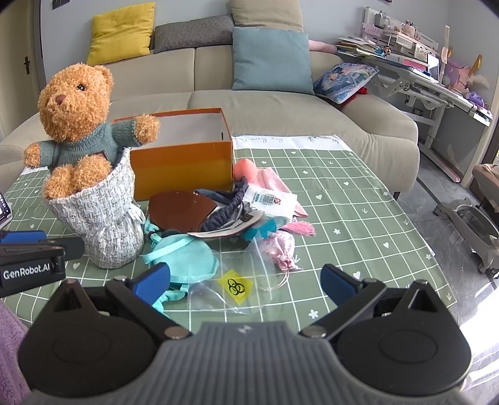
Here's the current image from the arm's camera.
**Question:** If the image were flipped left-to-right, on which side of the yellow label located at 238,286 would the bear located at 85,148 be, right or left?
**Answer:** right

**Question:** Swinging the camera right or left: which one points it more away from the bear located at 85,148?
**Answer:** right

